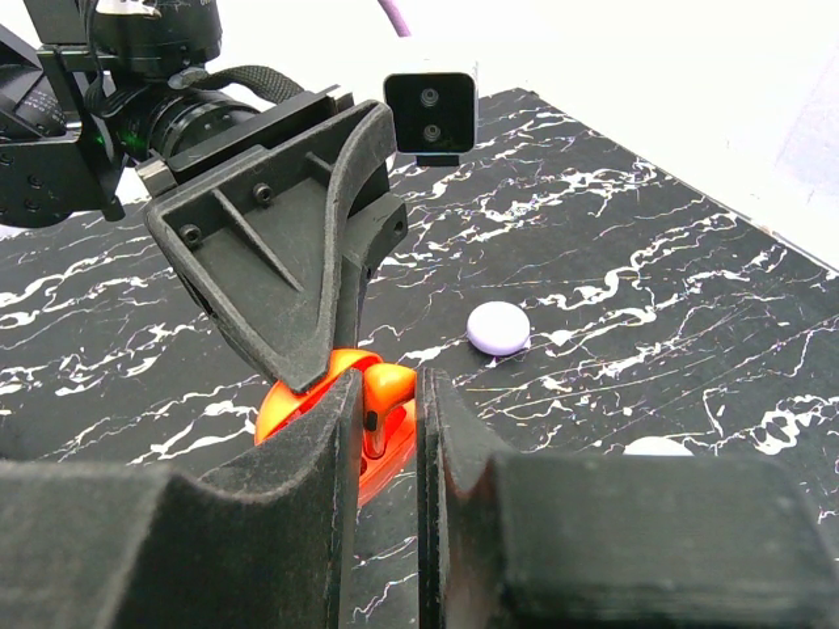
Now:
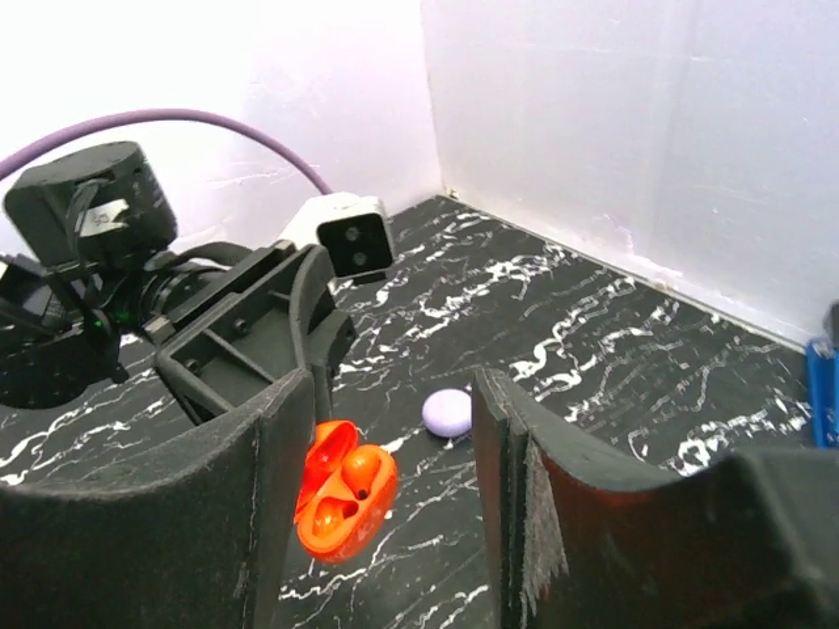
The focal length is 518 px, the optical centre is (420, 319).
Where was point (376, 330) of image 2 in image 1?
[427, 225]
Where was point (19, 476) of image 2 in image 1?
[29, 315]
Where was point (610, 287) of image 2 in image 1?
[706, 220]
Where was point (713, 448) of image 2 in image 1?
[805, 423]
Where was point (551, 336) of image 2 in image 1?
[627, 263]
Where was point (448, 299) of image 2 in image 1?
[514, 204]
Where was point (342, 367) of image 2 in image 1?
[384, 260]
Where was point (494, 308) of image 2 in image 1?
[566, 222]
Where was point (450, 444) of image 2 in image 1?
[493, 363]
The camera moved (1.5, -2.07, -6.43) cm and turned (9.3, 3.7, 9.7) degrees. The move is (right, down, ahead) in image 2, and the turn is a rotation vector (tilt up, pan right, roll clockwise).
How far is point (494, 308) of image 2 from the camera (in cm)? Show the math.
Match in image 1: (566, 222)
Lens distortion: small
Without the rotation = (566, 222) rotated by (-9.3, -3.7, -9.7) degrees = (517, 288)
Disparity in x = 517 − 494 = 23 px
Pixels from centre = 517 − 420 = 97 px
Depth = (focal length × move right − pixels from centre × move ahead) / disparity = (518 × 1.5 − 97 × (-6.43)) / 23 = (777 − (-623.71)) / 23 = 1400.71 / 23 = 60.9 cm
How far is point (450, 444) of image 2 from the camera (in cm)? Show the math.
Match in image 1: (493, 363)
Lens distortion: small
Without the rotation = (493, 363) rotated by (-9.3, -3.7, -9.7) degrees = (474, 438)
Disparity in x = 474 − 450 = 24 px
Pixels from centre = 474 − 420 = 54 px
Depth = (focal length × move right − pixels from centre × move ahead) / disparity = (518 × 1.5 − 54 × (-6.43)) / 24 = (777 − (-347.22)) / 24 = 1124.22 / 24 = 46.8 cm
